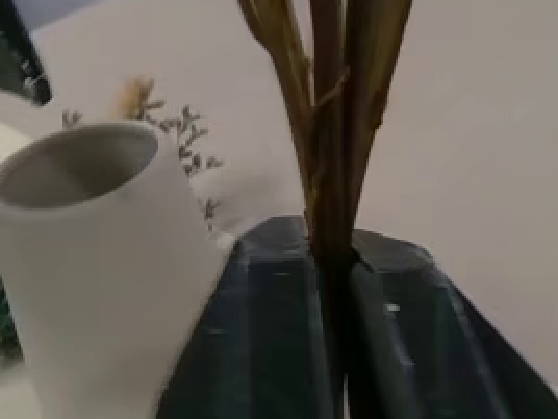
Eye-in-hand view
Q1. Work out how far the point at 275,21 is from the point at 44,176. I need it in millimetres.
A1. 183

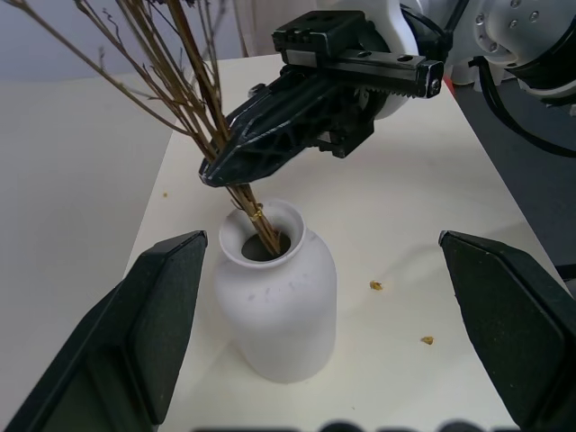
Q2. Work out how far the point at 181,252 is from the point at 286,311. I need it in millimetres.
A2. 116

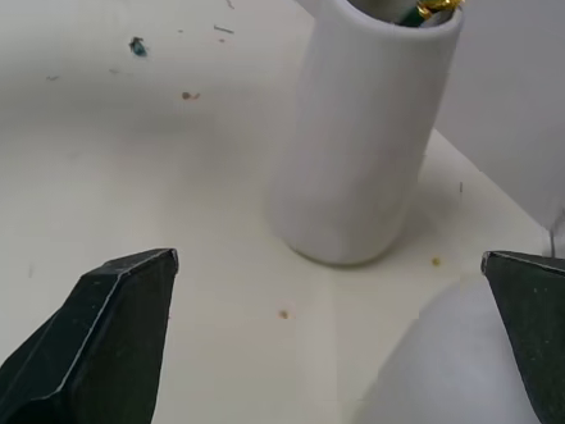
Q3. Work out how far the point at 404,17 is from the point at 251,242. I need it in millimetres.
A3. 145

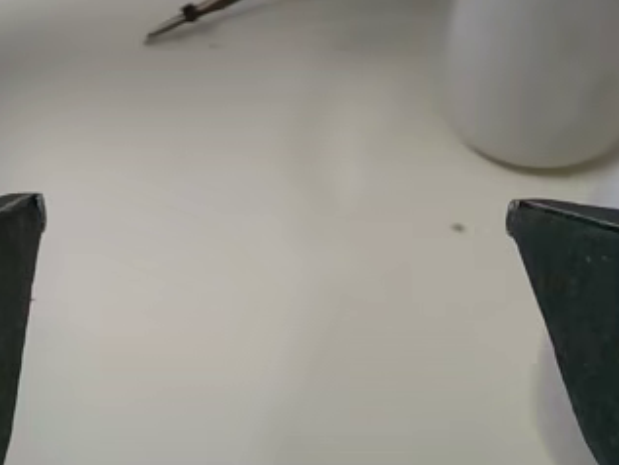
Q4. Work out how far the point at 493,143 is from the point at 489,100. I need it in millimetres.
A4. 23

